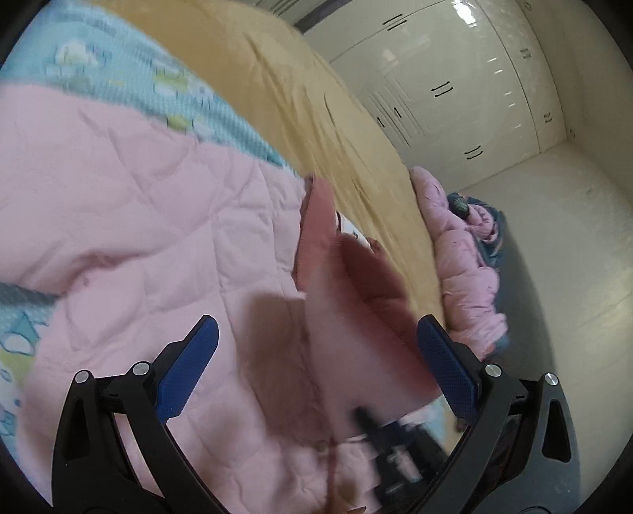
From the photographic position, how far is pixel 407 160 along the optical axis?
2430mm

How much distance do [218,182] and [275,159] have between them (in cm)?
15.8

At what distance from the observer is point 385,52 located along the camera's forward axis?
162.6cm

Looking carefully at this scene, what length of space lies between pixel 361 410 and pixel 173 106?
1.291ft

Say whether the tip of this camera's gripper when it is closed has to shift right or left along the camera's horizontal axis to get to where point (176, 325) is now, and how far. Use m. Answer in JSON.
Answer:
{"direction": "left", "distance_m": 0.099}

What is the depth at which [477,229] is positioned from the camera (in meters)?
1.273

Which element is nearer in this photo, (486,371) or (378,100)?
(486,371)

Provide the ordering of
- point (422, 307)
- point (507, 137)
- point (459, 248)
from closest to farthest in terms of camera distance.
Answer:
point (422, 307)
point (459, 248)
point (507, 137)

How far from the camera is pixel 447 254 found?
1107 mm

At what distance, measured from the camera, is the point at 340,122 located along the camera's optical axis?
779mm

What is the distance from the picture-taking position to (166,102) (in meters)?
0.230

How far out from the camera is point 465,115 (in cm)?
186.7

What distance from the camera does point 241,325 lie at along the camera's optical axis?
0.198m

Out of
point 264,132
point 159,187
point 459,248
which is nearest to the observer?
point 159,187

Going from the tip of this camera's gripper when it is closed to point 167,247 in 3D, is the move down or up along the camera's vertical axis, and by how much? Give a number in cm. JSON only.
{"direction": "up", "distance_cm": 3.8}

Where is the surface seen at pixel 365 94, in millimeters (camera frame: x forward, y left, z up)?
(1999, -492, 1539)

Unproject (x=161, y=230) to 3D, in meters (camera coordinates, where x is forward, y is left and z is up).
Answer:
(0.156, 0.116, 0.016)

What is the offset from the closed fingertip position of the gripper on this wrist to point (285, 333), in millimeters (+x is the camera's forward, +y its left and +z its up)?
(105, 30, -48)

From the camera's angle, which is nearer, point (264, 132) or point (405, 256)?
point (264, 132)

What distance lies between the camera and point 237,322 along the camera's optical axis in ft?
0.645

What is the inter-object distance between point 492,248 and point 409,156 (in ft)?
5.054

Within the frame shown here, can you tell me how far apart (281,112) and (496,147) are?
2.746 meters

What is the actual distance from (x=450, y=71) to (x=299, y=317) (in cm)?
259.0

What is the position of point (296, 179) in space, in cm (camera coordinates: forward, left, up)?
(32.2, 2.6, 9.9)

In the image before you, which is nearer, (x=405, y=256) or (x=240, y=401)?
(x=240, y=401)

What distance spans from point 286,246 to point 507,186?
9.639 ft

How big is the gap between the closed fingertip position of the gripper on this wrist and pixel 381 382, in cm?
8.2
